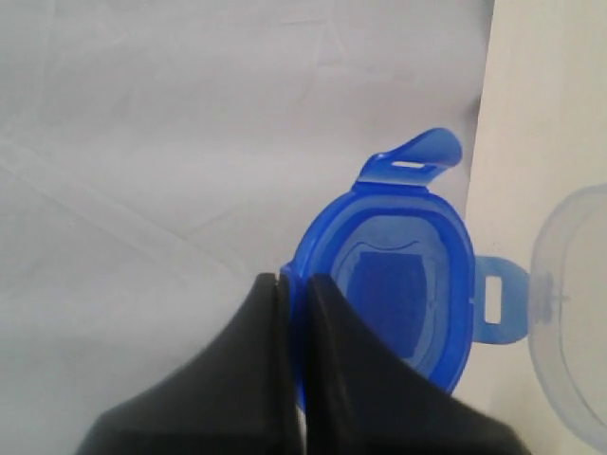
Measure how far the spot at pixel x=321, y=125 and the spot at pixel x=322, y=98 are from each other. [mm] Just the number. 28
From the camera, how far is the blue lid seen at x=403, y=285, in mm? Just the number. 151
What distance separates the spot at pixel x=258, y=263 from the camera, in mm? Just the number. 484
Tell me how far into the scene the spot at pixel x=389, y=249 sits, measured from the camera. [mm] Just the number. 149
Length of the straight line joining the spot at pixel x=258, y=263 and the blue lid seen at x=403, y=285, in mm? Just the number. 344
I need to know which is nearer the camera, the spot at pixel x=13, y=267 or the spot at pixel x=370, y=395. spot at pixel x=370, y=395
Tell me how far into the scene the spot at pixel x=292, y=198 sits, measured from the camera. [mm] Just the number. 485
